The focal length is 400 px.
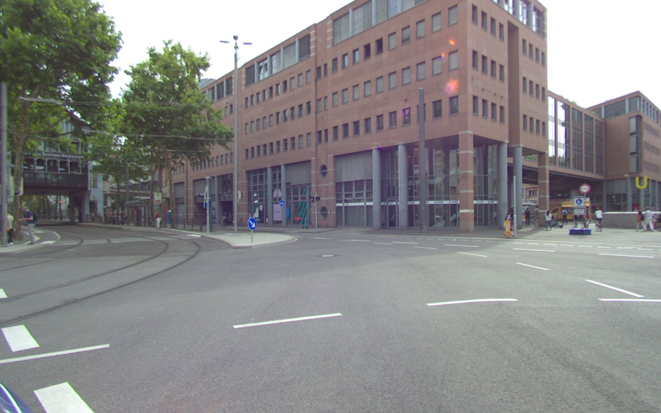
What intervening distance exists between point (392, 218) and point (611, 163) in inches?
2200

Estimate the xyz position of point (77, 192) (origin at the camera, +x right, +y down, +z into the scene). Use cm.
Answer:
(-3674, -200, 5760)

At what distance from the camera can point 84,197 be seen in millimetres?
59748

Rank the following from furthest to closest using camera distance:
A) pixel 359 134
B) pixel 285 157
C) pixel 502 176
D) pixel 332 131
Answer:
pixel 285 157
pixel 332 131
pixel 359 134
pixel 502 176

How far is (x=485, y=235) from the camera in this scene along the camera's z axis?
1070 inches

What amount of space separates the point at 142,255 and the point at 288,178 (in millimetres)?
28304

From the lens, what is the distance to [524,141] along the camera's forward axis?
111ft

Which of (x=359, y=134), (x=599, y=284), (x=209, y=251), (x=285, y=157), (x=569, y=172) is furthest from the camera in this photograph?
(x=569, y=172)

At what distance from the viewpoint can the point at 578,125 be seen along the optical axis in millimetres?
70882

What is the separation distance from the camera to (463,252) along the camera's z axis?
15.0 meters

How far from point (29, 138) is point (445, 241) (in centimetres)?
2636

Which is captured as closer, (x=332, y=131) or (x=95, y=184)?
(x=332, y=131)

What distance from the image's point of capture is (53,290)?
833 cm

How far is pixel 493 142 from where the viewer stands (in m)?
30.7

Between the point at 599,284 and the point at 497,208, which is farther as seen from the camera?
the point at 497,208

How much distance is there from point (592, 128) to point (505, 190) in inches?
1823

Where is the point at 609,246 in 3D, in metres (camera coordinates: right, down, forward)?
(13.05, 1.81, 18.60)

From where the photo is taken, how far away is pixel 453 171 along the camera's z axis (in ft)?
112

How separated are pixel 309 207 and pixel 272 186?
732cm

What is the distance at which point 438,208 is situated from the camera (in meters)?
35.4

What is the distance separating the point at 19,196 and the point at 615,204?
3192 inches

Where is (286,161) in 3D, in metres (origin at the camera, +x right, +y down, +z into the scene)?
(-4.88, -4.74, 43.60)

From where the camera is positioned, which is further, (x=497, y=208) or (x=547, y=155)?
(x=547, y=155)
